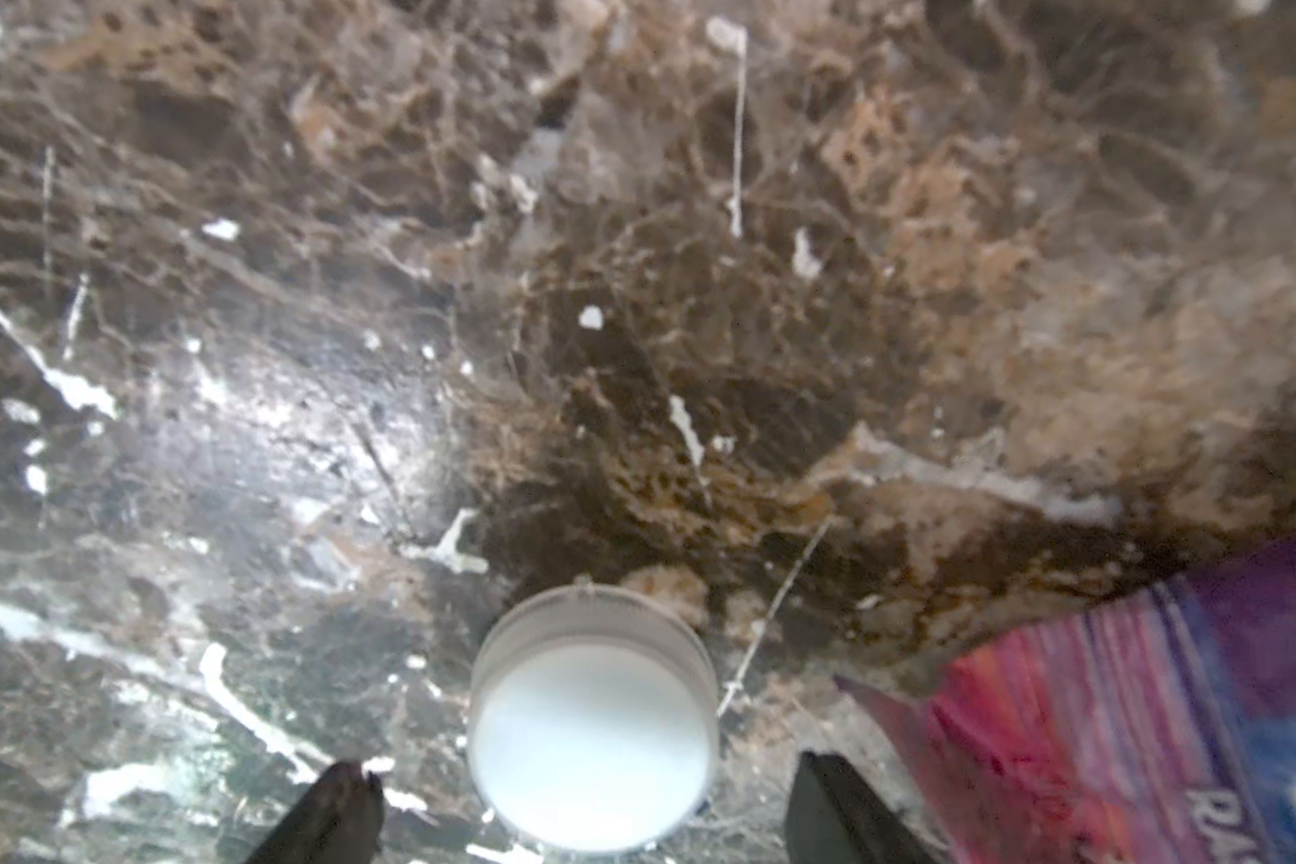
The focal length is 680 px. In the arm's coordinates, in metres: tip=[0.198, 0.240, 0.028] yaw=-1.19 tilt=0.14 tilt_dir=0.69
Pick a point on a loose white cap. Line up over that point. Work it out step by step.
Loose white cap: pixel (591, 729)
Going straight down, the gripper lands at: (594, 738)
Error right in the image ≈ 0.000 m
Error up in the image ≈ 0.002 m
Image right, in the arm's axes = (cos(yaw), sin(yaw)) = (cos(-1.19), sin(-1.19)) = (0.372, -0.928)
Image up, in the arm's axes = (-sin(yaw), cos(yaw)) = (0.928, 0.372)
Move = error right × image right + error up × image up = 0.000 × (0.372, -0.928) + 0.002 × (0.928, 0.372) = (0.002, 0.001) m
New position = tip + move = (0.198, 0.240) + (0.002, 0.001) = (0.200, 0.241) m
Distance to move = √(0.002² + 0.001²) = 0.002 m
Lined up before the move (within 0.02 m)? 0.002 < 0.02, so yes
